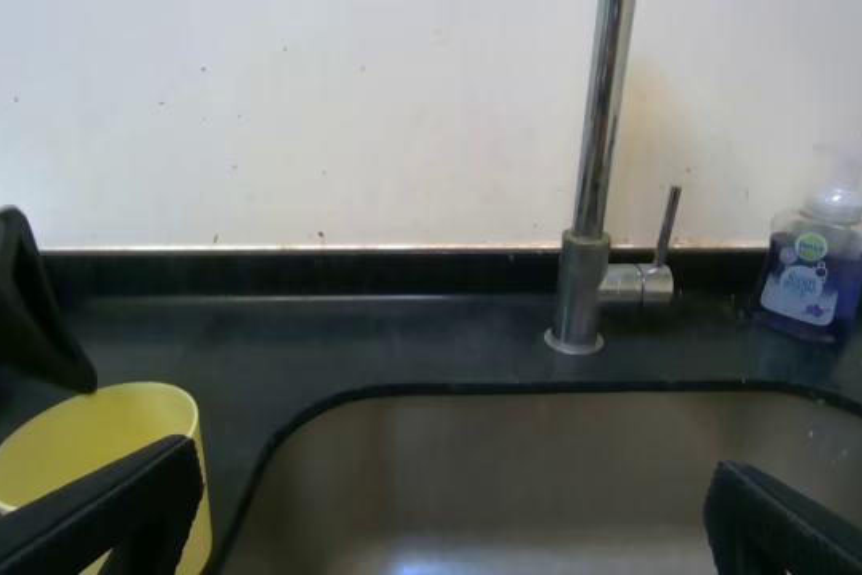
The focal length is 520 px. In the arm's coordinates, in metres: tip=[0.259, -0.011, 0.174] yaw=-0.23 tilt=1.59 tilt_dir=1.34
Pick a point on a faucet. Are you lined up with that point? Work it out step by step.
Faucet: pixel (599, 190)
Where the gripper would land if lowered vertically: below the image
Error right in the image ~ 0.099 m
Error up in the image ~ 0.304 m
Image right, in the arm's axes = (cos(yaw), sin(yaw)) = (cos(-0.23), sin(-0.23)) = (0.974, -0.228)
Image up, in the arm's axes = (-sin(yaw), cos(yaw)) = (0.228, 0.974)
Move = error right * image right + error up * image up = 0.099 * (0.974, -0.228) + 0.304 * (0.228, 0.974) = (0.166, 0.274) m
Goal = tip + move = (0.259, -0.011) + (0.166, 0.274) = (0.425, 0.263) m
Length of the move = sqrt(0.166**2 + 0.274**2) = 0.320 m
Lined up (within 0.02 m)? 0.320 >= 0.02, so no
